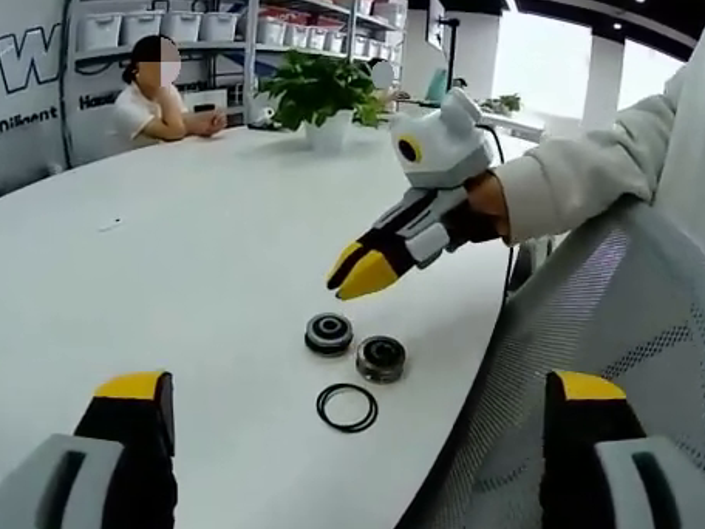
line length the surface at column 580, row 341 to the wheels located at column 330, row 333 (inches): 8.5
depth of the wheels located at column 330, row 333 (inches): 11.4
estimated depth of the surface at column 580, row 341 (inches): 8.2
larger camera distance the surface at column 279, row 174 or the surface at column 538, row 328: surface at column 279, row 174
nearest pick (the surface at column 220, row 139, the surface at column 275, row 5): surface at column 220, row 139
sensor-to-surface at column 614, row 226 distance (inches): 9.5
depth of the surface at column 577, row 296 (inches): 9.9
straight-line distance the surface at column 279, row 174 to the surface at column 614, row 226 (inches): 26.7
